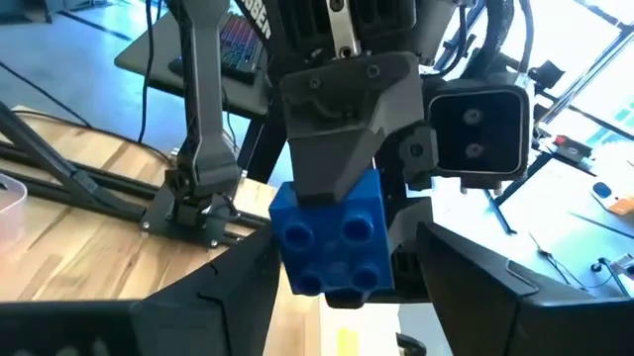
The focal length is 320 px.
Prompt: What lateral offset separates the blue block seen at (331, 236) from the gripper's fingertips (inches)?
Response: left 0.3 inches

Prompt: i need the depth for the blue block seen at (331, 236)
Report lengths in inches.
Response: roughly 3.8 inches

